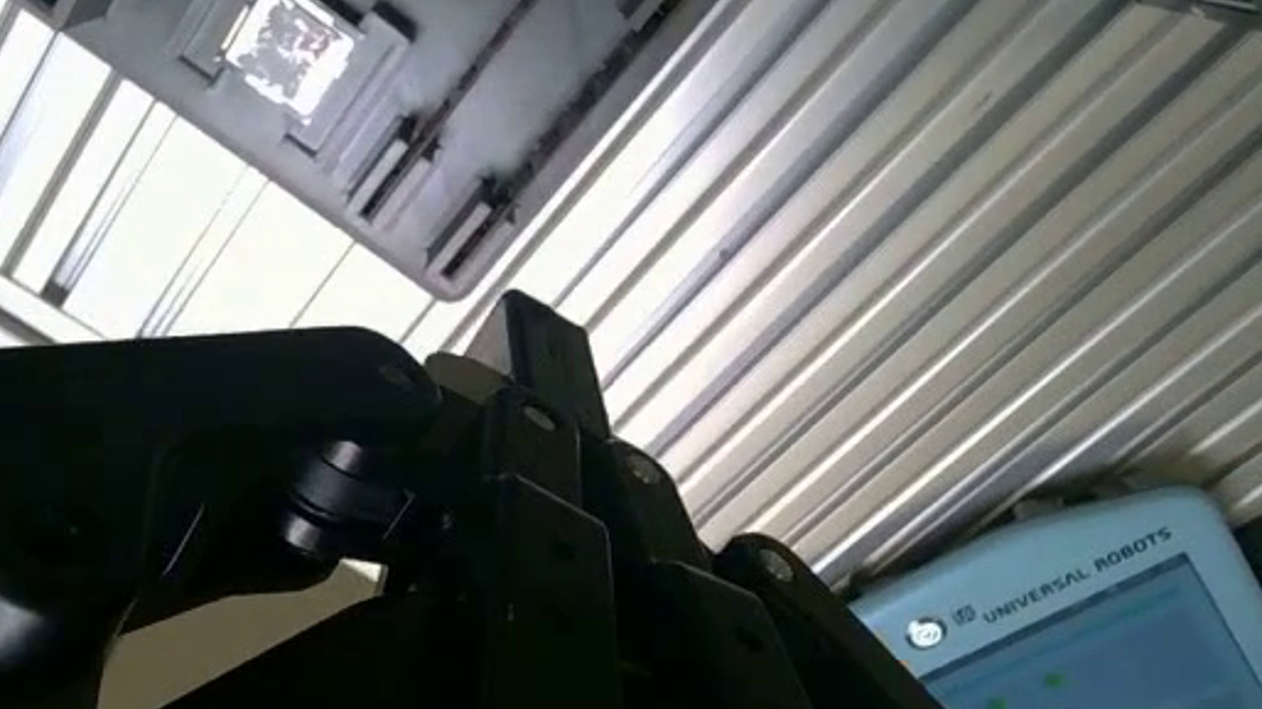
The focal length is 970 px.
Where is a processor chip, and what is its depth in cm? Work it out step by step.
Position in the image: (290, 47)
Edge pixels: (242, 15), (334, 80)
Size in the image = √((334 − 242)² + (80 − 15)²) = 113 px
True size ≈ 3.6 cm
Distance from the camera = focal length × true size / size in the image = 970 × 3.6 / 113 = 30.9 cm
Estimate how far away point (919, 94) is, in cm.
34.1
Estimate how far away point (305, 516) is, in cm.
10.7
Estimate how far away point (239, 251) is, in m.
0.37
